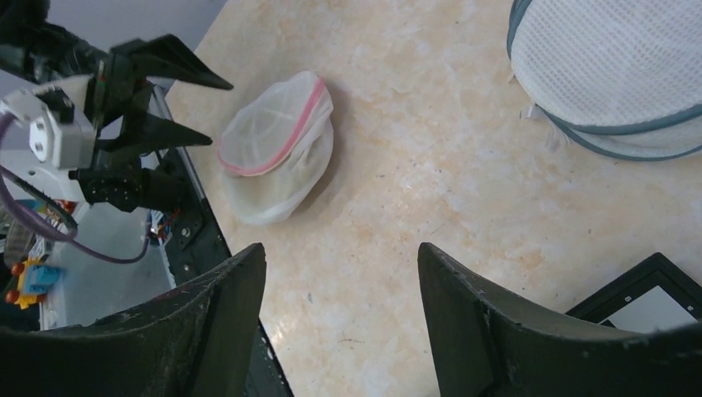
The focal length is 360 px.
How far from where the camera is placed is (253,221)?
42.4 cm

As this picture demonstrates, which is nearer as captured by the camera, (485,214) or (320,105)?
(485,214)

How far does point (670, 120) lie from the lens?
22.1 cm

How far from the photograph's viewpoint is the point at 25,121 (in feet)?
0.878

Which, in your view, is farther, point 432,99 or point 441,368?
point 432,99

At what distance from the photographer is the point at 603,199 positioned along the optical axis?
265 mm

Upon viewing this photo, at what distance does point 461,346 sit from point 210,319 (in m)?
0.065

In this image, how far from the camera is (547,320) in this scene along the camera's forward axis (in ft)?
0.238

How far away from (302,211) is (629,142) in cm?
32.1

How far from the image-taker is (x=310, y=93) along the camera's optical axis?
40.0cm

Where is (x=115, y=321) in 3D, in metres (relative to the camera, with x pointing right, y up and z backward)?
(-0.048, -0.024, -0.072)

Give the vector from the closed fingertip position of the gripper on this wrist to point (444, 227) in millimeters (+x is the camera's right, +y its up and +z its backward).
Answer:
(90, -4, -182)

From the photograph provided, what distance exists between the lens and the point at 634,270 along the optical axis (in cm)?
23.0

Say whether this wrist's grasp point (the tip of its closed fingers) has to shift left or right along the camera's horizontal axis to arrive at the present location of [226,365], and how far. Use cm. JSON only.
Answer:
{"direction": "left", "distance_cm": 3.1}

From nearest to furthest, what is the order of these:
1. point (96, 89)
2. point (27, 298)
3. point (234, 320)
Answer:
point (234, 320)
point (96, 89)
point (27, 298)

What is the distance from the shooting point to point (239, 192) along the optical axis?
444 mm

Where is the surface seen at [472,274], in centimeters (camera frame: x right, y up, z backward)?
(3.7, -2.2, -10.9)

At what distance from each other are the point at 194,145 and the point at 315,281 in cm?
21.1

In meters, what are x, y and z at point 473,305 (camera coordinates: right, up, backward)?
(0.029, -0.025, -0.085)

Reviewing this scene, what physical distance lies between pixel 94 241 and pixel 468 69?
0.805 metres

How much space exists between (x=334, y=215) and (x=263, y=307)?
5.84 inches

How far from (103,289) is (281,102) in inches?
21.73

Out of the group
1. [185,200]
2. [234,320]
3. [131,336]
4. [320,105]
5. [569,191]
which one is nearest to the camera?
[131,336]

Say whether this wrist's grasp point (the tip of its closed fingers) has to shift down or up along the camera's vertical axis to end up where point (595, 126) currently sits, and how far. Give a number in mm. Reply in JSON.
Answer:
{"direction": "up", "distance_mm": 73}

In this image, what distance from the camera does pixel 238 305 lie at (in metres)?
0.110

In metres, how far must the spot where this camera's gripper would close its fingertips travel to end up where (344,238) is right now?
0.245

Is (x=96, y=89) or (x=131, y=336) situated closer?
(x=131, y=336)
